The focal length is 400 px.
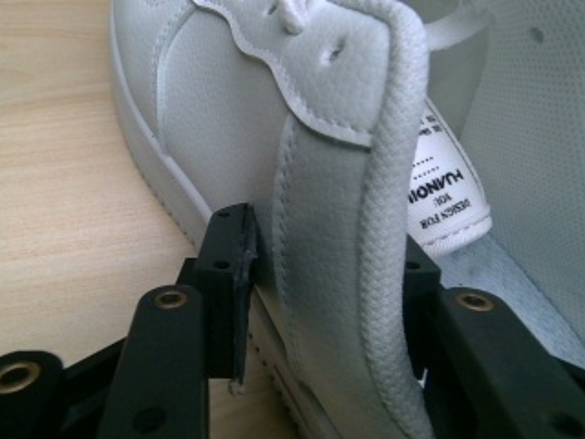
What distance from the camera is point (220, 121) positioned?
9.4cm

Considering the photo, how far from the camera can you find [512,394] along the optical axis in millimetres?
52

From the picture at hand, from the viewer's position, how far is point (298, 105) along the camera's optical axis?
0.069 m

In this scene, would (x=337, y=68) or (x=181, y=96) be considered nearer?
(x=337, y=68)

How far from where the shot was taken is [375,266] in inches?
2.61

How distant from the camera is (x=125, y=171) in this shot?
0.159 m

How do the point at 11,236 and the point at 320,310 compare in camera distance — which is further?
the point at 11,236

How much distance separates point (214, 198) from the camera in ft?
0.339

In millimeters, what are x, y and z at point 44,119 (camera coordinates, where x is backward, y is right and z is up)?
(-162, -106, 43)

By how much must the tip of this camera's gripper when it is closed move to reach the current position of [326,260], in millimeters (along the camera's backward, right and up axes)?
(42, 4, 0)

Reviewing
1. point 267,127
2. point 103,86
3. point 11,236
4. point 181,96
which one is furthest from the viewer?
point 103,86

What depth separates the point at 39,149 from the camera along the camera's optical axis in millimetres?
155

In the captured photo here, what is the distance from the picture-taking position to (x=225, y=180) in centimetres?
9.8

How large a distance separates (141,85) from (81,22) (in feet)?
0.358

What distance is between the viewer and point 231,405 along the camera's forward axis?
0.127 metres

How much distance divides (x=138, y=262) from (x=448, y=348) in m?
0.112

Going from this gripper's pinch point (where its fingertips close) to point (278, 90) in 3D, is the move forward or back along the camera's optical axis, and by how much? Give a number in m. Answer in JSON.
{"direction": "back", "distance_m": 0.038}

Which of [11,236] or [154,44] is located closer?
[154,44]

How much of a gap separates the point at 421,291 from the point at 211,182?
0.186 ft

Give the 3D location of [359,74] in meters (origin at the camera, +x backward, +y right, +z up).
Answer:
(-0.062, 0.010, 0.023)

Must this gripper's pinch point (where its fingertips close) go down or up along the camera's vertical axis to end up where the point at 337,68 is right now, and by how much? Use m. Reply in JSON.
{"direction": "up", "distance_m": 0.032}

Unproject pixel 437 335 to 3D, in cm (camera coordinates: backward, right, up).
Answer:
(-6.9, 2.5, -2.0)

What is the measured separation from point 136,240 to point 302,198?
0.317 ft

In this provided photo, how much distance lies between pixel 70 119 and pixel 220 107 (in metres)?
0.108

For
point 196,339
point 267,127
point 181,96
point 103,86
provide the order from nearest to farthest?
point 196,339 < point 267,127 < point 181,96 < point 103,86

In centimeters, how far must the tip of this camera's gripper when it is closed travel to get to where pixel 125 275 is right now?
6.8

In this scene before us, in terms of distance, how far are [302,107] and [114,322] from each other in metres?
0.103
